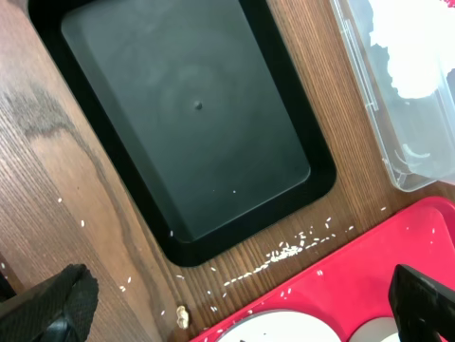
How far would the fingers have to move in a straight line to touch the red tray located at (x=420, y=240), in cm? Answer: approx. 37.6 centimetres
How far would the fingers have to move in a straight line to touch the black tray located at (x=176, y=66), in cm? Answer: approx. 25.7 centimetres
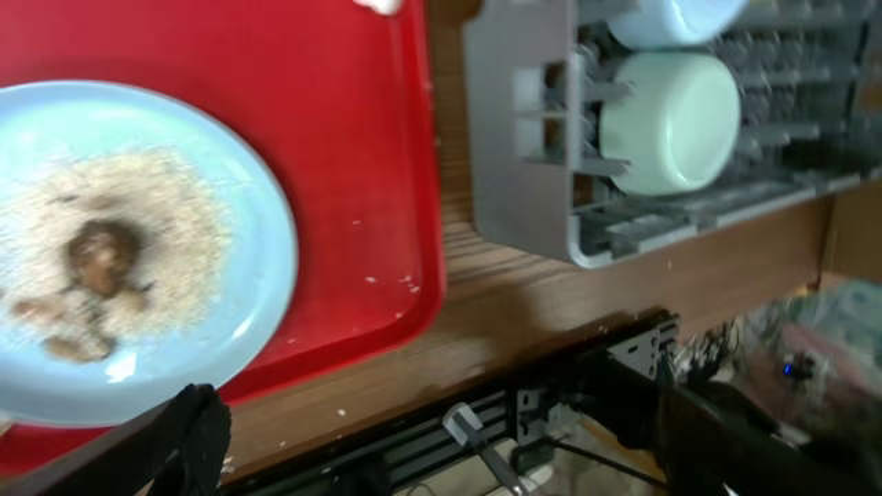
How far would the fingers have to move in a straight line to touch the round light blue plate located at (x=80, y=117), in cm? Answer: approx. 24.4 centimetres
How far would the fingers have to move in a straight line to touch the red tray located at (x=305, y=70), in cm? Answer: approx. 24.5 centimetres
